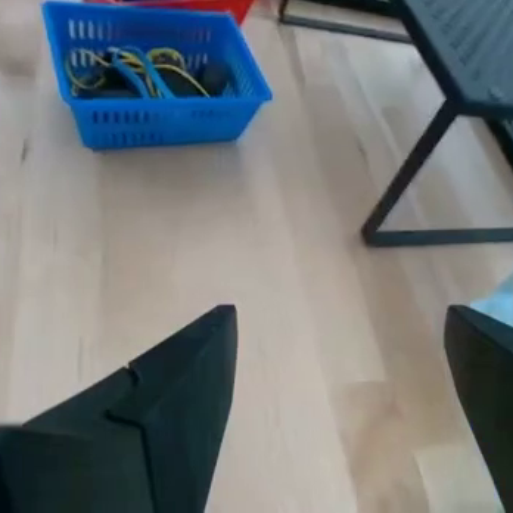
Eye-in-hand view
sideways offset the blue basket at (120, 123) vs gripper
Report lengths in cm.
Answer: 14.5 to the left
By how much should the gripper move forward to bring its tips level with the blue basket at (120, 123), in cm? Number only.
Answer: 25.9
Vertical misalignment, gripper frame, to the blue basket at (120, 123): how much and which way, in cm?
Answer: 1.7 up
